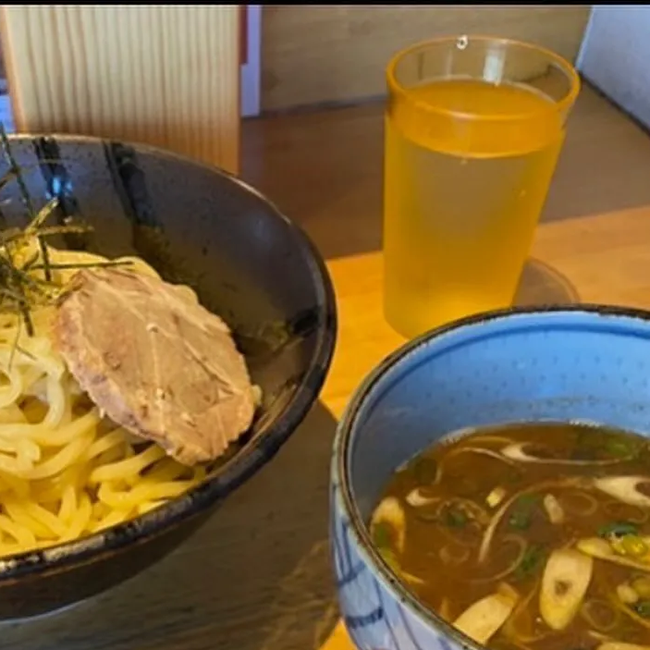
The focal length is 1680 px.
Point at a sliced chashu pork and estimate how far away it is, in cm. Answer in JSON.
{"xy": [156, 361], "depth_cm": 52.9}
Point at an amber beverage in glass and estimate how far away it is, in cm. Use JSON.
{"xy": [465, 174], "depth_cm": 58.8}
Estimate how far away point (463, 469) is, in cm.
51.7
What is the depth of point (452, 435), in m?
0.52
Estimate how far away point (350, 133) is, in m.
0.76
